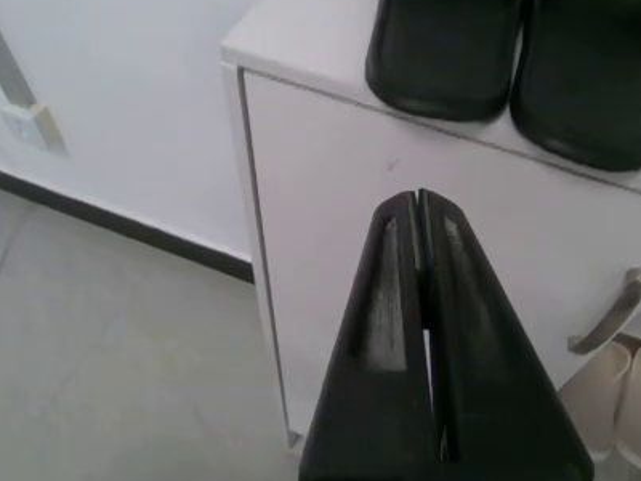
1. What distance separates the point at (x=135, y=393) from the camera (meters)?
I'd say 1.075 meters.
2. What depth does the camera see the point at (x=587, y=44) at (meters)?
Around 0.286 meters.
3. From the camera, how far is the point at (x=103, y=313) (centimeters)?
Close to 116.1 centimeters.
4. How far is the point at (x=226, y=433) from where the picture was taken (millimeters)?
Looks like 1030 millimeters.
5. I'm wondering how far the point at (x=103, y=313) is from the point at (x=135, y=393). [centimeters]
Around 19.4 centimeters, point to point.
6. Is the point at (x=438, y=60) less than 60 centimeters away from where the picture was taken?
Yes.
